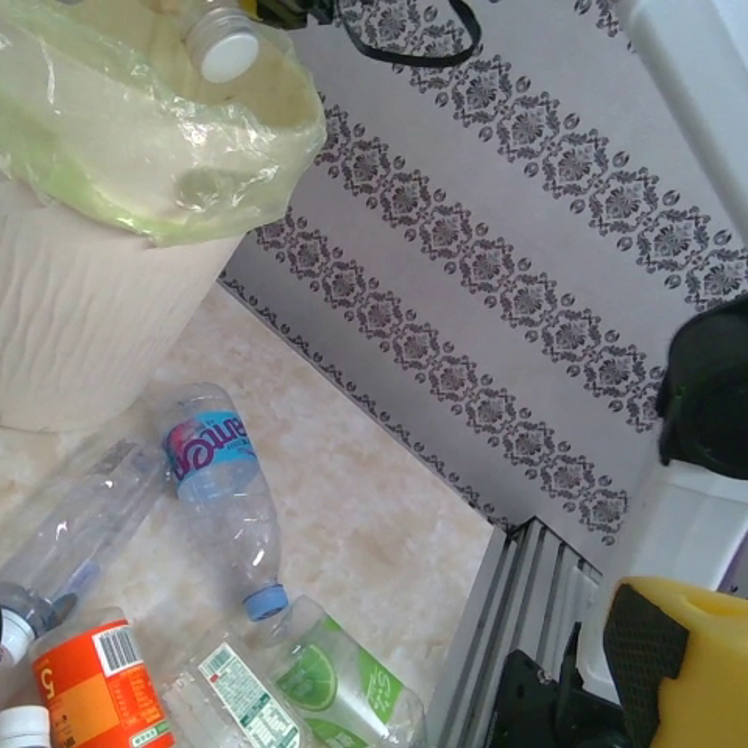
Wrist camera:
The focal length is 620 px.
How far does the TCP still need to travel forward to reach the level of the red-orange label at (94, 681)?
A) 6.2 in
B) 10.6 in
A
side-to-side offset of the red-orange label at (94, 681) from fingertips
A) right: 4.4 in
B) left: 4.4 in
B
